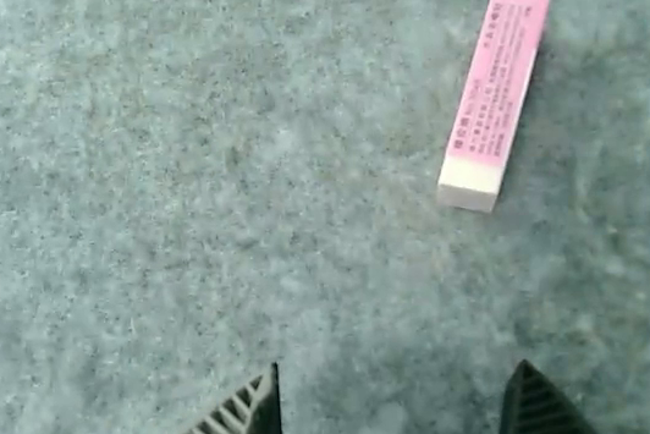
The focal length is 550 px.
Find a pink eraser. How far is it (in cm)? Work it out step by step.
Position in the image: (496, 98)
Edge pixels: (462, 92), (522, 109)
Span in pixels = sqrt((522 - 462)^2 + (109 - 92)^2) = 62 px
Real span: about 1.5 cm
Distance from the camera = focal length * real span / span in pixels = 550 * 1.5 / 62 = 13.3 cm
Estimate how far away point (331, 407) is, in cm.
14.3
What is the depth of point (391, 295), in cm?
14.5
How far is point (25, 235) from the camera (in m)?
0.170
